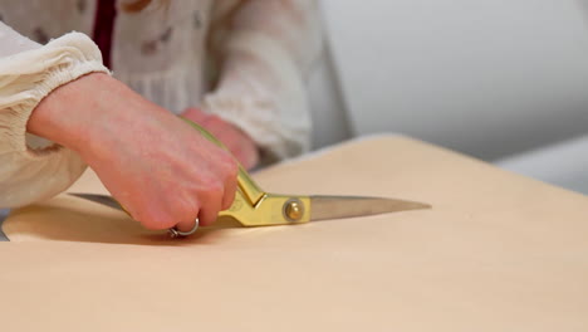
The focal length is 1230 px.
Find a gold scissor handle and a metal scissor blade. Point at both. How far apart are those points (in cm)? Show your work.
Gold scissor handle: at (259, 199), depth ≈ 77.2 cm
Metal scissor blade: at (357, 206), depth ≈ 80.4 cm
Offset in the image plane ≈ 6.3 cm
Depth offset = 80.4 - 77.2 = 3.2 cm
Distance = √(offset in the image plane² + depth offset²) = √(6.3² + 3.2²) = 7.1 cm
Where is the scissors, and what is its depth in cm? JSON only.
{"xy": [280, 205], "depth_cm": 77.9}
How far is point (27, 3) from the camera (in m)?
0.935
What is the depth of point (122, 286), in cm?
64.1
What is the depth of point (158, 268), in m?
0.661
